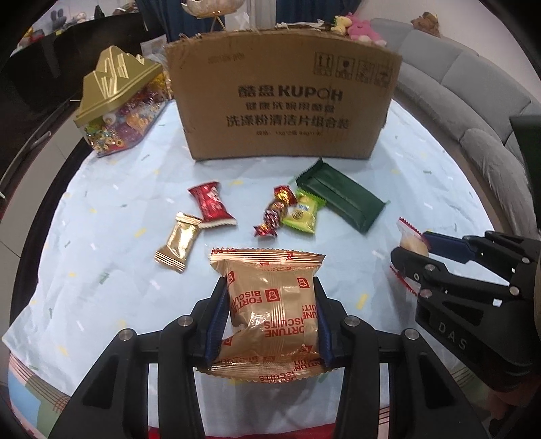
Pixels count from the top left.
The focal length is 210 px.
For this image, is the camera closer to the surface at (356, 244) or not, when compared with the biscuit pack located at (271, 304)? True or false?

False

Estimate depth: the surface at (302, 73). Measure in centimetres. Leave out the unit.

14.9

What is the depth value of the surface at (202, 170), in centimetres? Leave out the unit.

23.3

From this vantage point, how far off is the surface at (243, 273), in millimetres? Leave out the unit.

98

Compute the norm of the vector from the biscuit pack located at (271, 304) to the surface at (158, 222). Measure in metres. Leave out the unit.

0.166

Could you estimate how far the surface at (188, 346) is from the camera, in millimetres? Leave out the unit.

64

